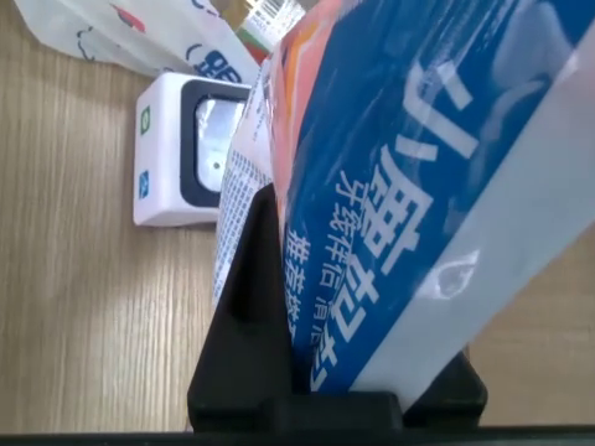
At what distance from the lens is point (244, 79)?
0.985 feet

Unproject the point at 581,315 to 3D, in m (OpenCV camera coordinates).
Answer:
(0.190, 0.062, 0.282)

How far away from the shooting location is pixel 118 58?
0.938ft

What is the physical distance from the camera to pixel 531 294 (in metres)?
0.308

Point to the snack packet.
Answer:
(445, 211)

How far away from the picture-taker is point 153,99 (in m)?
0.269

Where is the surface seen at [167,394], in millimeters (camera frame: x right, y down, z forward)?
(-92, 122, 281)

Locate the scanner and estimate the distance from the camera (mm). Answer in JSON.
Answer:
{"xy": [182, 151], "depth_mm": 259}

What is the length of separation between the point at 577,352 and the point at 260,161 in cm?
28.0

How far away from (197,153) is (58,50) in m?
0.127

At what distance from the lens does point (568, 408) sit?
283 millimetres

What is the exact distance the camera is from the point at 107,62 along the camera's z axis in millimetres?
296

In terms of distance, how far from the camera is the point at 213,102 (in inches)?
10.76

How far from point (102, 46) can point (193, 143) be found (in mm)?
102

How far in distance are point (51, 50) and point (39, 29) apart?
17 millimetres

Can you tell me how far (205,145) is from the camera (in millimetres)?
267
